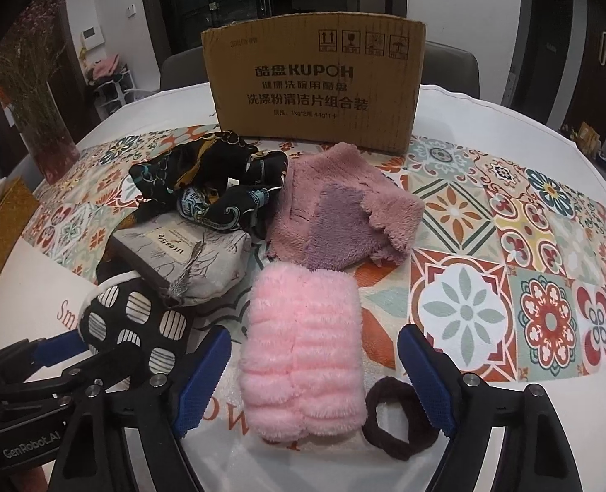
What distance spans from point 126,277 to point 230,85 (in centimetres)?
23.4

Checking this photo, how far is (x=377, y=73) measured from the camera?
0.189 metres

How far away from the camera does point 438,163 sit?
0.820 feet

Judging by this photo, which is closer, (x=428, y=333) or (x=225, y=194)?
(x=428, y=333)

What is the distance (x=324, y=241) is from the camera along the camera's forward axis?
173mm

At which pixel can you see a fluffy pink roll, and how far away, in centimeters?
(302, 354), 9.5 centimeters

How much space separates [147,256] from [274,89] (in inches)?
8.29

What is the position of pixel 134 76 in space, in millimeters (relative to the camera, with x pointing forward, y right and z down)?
(1308, -1297, -1311)

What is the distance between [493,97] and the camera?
925 mm

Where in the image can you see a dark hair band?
[397, 412]

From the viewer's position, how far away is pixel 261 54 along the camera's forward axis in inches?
8.02

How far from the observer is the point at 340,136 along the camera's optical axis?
0.261 meters

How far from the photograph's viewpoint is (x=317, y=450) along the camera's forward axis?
10.7cm

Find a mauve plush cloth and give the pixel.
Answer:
(344, 218)

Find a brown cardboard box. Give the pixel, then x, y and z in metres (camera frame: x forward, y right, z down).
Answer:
(314,85), at (0.219, 0.010, -0.162)

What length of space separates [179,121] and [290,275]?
1.422 ft

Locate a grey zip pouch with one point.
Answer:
[182, 258]

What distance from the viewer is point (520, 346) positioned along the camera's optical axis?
0.123 meters

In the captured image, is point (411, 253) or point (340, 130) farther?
point (340, 130)

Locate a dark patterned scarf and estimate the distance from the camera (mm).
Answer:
(214, 184), 177 mm

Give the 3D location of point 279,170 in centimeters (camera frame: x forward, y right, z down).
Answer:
(17.3, -1.6, -5.3)

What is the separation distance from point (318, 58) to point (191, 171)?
0.524ft
